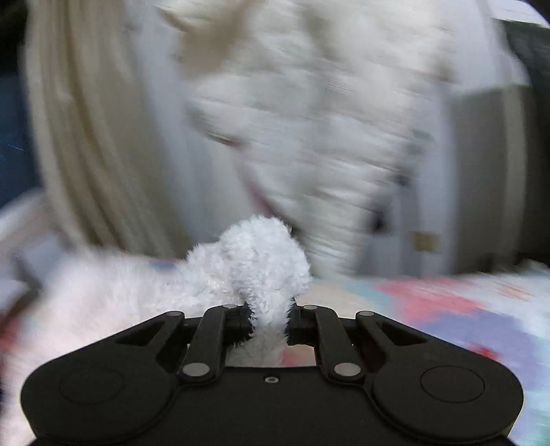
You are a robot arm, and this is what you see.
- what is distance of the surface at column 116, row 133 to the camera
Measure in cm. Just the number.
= 91.1
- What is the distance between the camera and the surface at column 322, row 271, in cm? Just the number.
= 45.3
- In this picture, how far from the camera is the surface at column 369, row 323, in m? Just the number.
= 0.084
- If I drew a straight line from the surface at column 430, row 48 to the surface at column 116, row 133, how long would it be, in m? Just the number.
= 1.124
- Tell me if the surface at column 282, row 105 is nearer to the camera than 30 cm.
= No.
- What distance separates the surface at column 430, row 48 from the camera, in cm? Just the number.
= 22.7
